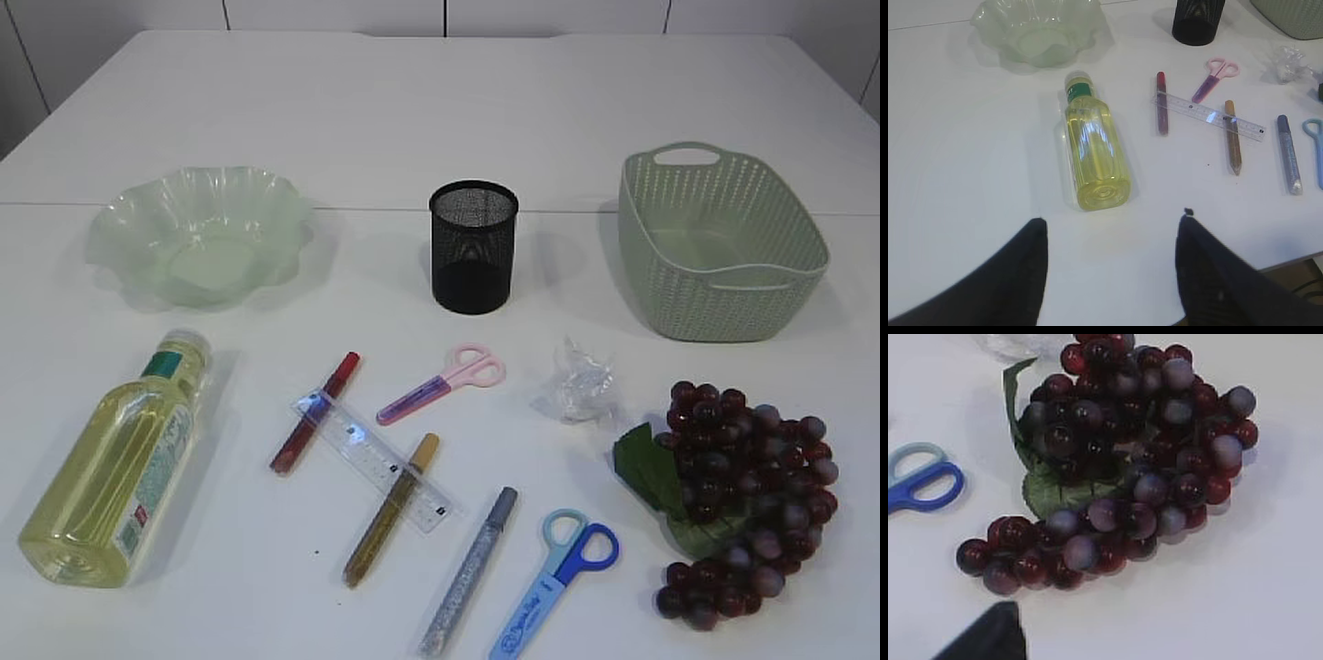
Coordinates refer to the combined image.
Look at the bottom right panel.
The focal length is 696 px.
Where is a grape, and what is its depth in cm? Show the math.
Position in the image: (1120, 471)
Edges: (1015, 446), (1230, 502)
Size in pixels = √((1230 - 1015)² + (502 - 446)²) = 222 px
Physical size ≈ 12.8 cm
Depth = focal length × physical size / size in pixels = 696 × 12.8 / 222 = 40.1 cm
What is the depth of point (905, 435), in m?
0.43
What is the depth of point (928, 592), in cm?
36.5
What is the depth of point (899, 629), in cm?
35.3
